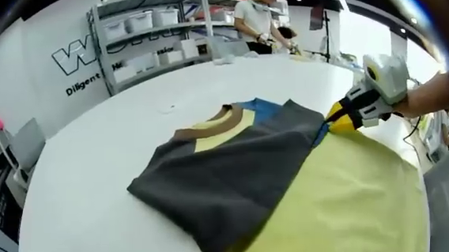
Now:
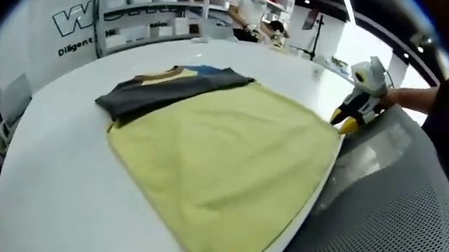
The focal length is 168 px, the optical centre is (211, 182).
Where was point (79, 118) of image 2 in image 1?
[107, 229]
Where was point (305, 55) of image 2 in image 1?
[322, 58]
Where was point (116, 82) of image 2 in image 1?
[146, 141]
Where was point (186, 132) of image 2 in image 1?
out of view
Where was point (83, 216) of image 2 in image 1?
out of view
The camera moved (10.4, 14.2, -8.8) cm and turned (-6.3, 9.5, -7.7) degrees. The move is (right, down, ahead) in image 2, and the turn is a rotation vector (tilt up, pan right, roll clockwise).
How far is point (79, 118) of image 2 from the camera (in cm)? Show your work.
Same point in image 1: (107, 229)
Lens distortion: too large to triangulate
Depth ~ 22.9 cm
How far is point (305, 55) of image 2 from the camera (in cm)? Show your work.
Same point in image 1: (322, 58)
Lens distortion: too large to triangulate
Depth ~ 133.4 cm
